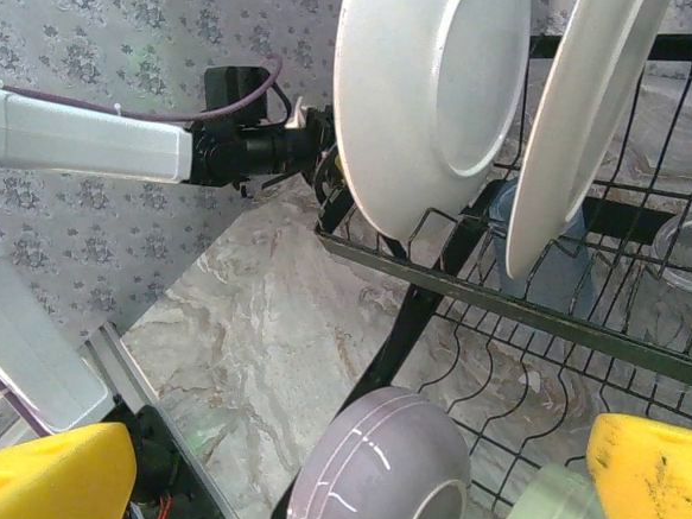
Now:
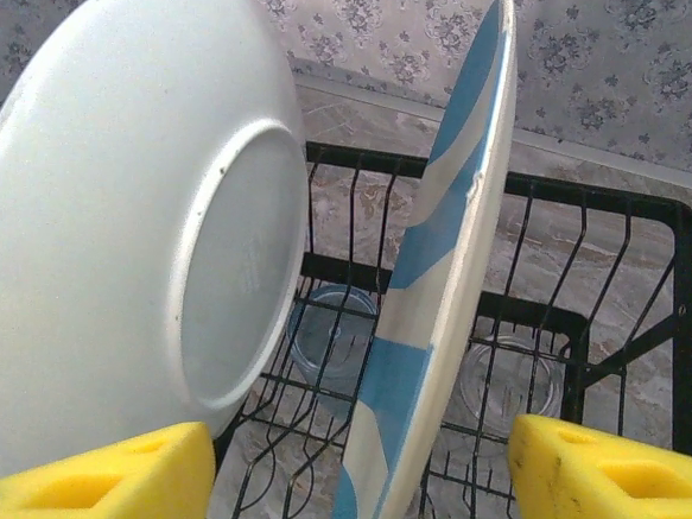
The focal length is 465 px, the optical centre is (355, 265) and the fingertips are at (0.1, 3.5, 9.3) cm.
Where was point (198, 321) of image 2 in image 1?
[449, 79]
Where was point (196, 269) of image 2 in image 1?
[452, 35]
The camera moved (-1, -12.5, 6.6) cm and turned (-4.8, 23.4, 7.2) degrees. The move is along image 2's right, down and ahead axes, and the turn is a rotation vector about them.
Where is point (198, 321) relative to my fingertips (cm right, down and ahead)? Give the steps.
Match in image 1: (449, 79)
Lens distortion: small
With the camera's turn undone = (449, 79) rotated by (4.8, -23.4, -7.2) degrees = (228, 31)
Shift in y = 31 − 321 = -290 px
Pixels from centre = 31 − 265 = -234 px
Depth = (focal length × move down − pixels from centre × move ahead) ÷ shift = (465 × (-12.5) − (-234) × 6.6) ÷ (-290) = (-5812.5 − (-1544.4)) ÷ (-290) = -4268.1 ÷ (-290) = 14.7 cm
Right of the camera = (x − centre x) × depth ÷ focal length = (198 − 355) × 14.7 ÷ 465 = -5.0 cm
Down from the camera = (y − centre y) × depth ÷ focal length = (321 − 265) × 14.7 ÷ 465 = 1.8 cm
From the fingertips = (right, down, depth) − fingertips = (-5.0, 1.8, 14.7) − (0.1, 3.5, 9.3) = (-5.1, -1.7, 5.4) cm
Between the fingers? no
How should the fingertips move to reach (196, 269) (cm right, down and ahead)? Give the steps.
Match in image 1: (452, 35)
Lens distortion: small
With the camera's turn undone = (452, 35) rotated by (4.8, -23.4, -7.2) degrees = (225, -18)
Shift in y = -18 − 269 = -287 px
Pixels from centre = -18 − 265 = -283 px
Depth = (focal length × move down − pixels from centre × move ahead) ÷ shift = (465 × (-12.5) − (-283) × 6.6) ÷ (-287) = (-5812.5 − (-1867.8)) ÷ (-287) = -3944.7 ÷ (-287) = 13.7 cm
Right of the camera = (x − centre x) × depth ÷ focal length = (196 − 355) × 13.7 ÷ 465 = -4.7 cm
Down from the camera = (y − centre y) × depth ÷ focal length = (269 − 265) × 13.7 ÷ 465 = 0.1 cm
From the fingertips = (right, down, depth) − fingertips = (-4.7, 0.1, 13.7) − (0.1, 3.5, 9.3) = (-4.8, -3.4, 4.4) cm
Between the fingers? no
